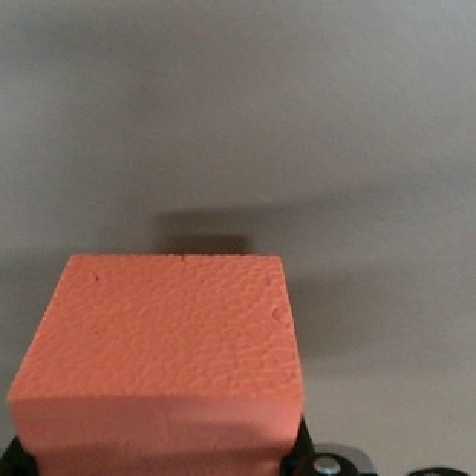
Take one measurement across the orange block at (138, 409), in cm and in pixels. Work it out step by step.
Actual span ≈ 5.8 cm
Edge pixels: (11, 409), (300, 409)
Apparent span = 300 - 11 = 289 px
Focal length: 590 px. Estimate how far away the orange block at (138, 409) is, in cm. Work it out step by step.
Depth = focal length · actual span / apparent span = 590 · 5.8 / 289 = 11.8 cm
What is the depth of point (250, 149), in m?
0.184
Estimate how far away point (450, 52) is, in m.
0.170
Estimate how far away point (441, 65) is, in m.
0.171
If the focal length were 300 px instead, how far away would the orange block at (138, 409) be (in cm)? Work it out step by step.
Depth = focal length · actual span / apparent span = 300 · 5.8 / 289 = 6.0 cm
